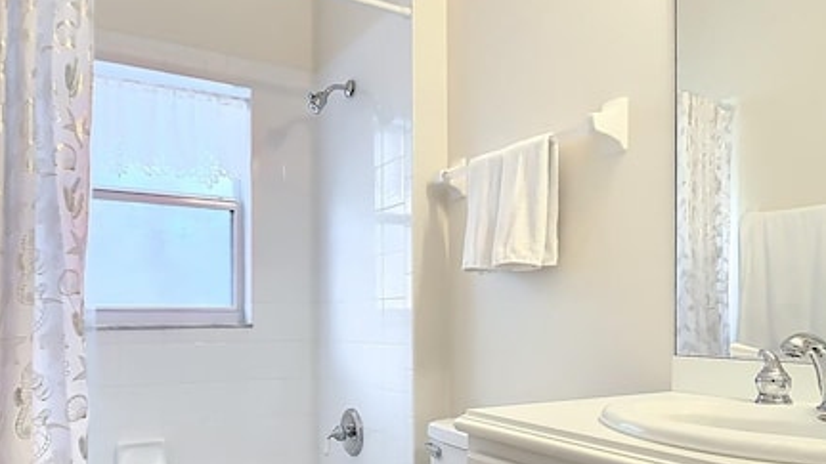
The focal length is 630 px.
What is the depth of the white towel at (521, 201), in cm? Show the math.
Opposite edges: (526, 140), (525, 269)
True span ≈ 30.5 cm
Span in pixels = √((526 − 525)² + (269 − 140)²) = 129 px
Distance = focal length × true span ÷ span in pixels = 630 × 30.5 ÷ 129 = 149.0 cm
